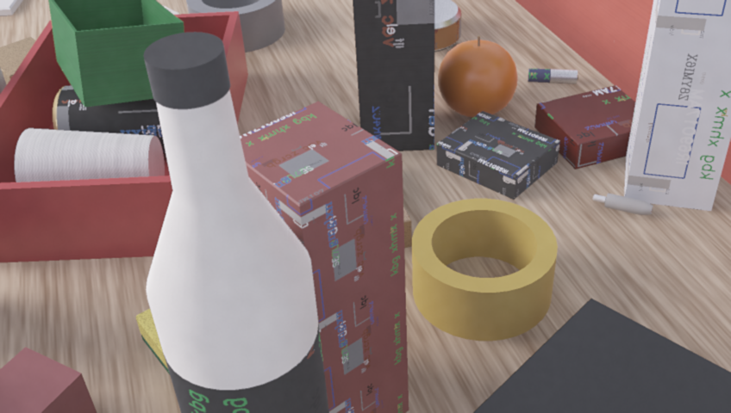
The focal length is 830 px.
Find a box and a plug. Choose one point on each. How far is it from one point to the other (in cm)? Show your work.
Box: at (344, 245), depth ≈ 42.4 cm
Plug: at (625, 204), depth ≈ 69.0 cm
Gap across the image ≈ 22.7 cm
Depth gap = 69.0 - 42.4 = 26.6 cm
Straight-line distance = √(gap across the image² + depth gap²) = √(22.7² + 26.6²) = 35.0 cm
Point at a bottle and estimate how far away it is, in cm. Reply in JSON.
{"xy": [225, 255], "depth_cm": 34.5}
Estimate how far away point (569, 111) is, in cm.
77.3
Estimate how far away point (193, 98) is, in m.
0.309
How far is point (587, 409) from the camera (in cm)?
49.2
